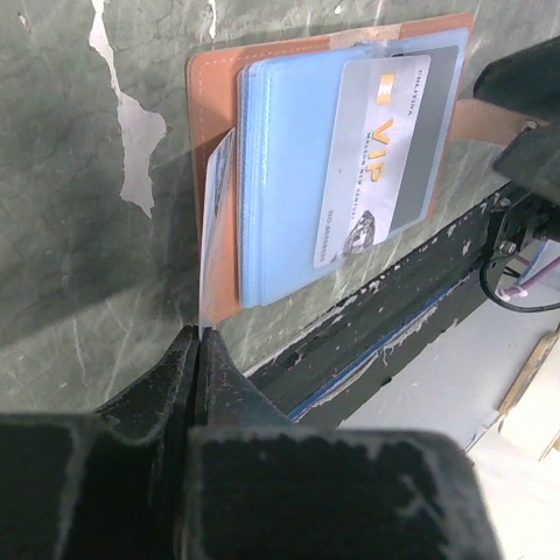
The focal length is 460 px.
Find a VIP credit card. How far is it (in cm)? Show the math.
Position in the image: (382, 90)
Endpoints: (345, 255), (388, 58)
Size in pixels = √((388 - 345)² + (255 - 58)²) = 202 px
True size ≈ 8.4 cm
Distance from the camera = focal length · true size / size in pixels = 460 · 8.4 / 202 = 19.1 cm
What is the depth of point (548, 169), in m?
0.138
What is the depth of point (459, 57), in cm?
21.3
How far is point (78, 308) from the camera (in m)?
0.153
